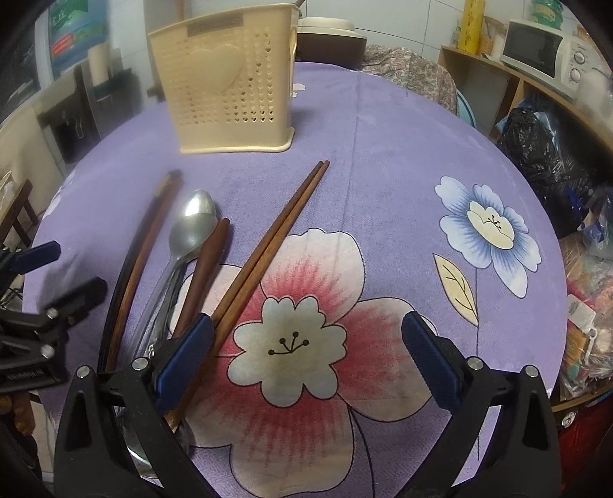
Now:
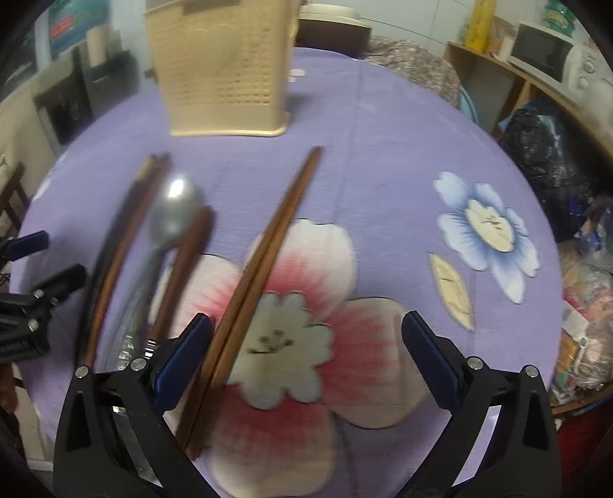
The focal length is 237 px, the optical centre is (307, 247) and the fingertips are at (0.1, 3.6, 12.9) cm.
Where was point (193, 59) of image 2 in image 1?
[199, 79]
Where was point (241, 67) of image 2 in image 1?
[246, 85]
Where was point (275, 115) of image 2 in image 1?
[280, 131]
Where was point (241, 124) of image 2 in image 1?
[248, 141]
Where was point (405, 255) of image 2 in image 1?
[410, 257]
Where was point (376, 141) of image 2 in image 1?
[376, 151]
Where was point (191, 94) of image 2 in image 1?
[198, 113]
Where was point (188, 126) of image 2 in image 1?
[197, 144]
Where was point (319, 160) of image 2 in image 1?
[324, 172]
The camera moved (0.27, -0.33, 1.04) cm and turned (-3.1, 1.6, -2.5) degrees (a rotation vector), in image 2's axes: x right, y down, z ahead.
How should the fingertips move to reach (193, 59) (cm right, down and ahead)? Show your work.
Match in image 1: (199, 79)
Lens distortion: too large to triangulate
Depth ≈ 14.0 cm
Right of the camera ≈ -10.1 cm
Down from the camera ≈ -16.6 cm
Offset = (right, down, depth) - fingertips = (-10.1, -16.6, 14.0) - (0.1, 3.6, 12.9) = (-10.2, -20.2, 1.1) cm
Would closing now pinch that exact spot? no
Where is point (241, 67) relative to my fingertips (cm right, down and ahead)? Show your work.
Match in image 1: (246, 85)
Lens distortion: too large to triangulate
Depth ≈ 15.3 cm
Right of the camera ≈ -5.6 cm
Down from the camera ≈ -15.4 cm
Offset = (right, down, depth) - fingertips = (-5.6, -15.4, 15.3) - (0.1, 3.6, 12.9) = (-5.7, -19.0, 2.4) cm
Would closing now pinch that exact spot? no
